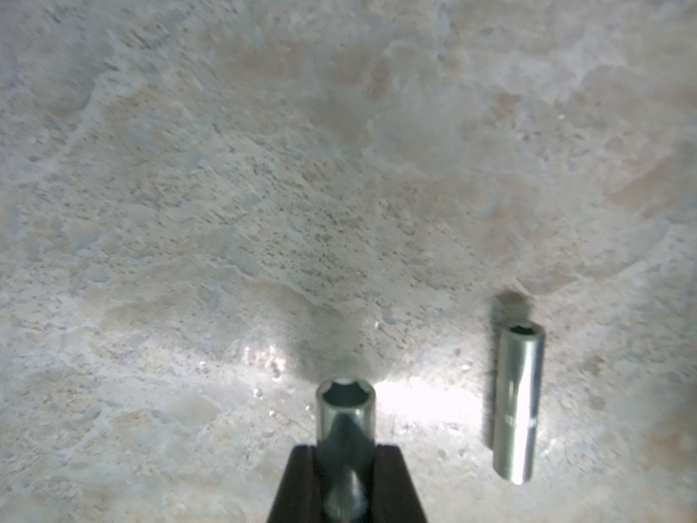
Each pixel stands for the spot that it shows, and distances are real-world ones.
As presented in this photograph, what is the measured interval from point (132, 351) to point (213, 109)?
77 millimetres

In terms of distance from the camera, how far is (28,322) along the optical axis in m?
0.11

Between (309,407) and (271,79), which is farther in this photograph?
(309,407)

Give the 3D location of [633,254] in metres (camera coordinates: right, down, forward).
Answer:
(0.080, -0.002, 0.100)

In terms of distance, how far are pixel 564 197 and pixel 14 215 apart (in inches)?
6.25

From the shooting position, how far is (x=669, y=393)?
11.0cm

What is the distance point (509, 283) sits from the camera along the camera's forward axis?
0.341ft

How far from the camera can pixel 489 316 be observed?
10.7cm

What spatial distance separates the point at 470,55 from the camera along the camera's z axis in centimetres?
9.0

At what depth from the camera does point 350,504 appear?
0.267ft

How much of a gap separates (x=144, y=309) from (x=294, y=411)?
57mm

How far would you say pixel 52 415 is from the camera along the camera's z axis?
0.12 meters

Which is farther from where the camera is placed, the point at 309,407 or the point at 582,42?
the point at 309,407

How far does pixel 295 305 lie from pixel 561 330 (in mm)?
80

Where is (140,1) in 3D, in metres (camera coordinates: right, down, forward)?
(-0.053, -0.062, 0.090)

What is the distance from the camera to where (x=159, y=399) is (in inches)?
4.71

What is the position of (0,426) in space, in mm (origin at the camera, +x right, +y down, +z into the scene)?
(-124, 55, 125)

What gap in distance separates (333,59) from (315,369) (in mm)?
84

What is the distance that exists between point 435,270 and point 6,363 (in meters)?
0.14

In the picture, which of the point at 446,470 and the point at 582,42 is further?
the point at 446,470

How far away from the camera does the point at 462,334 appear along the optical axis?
0.11 meters
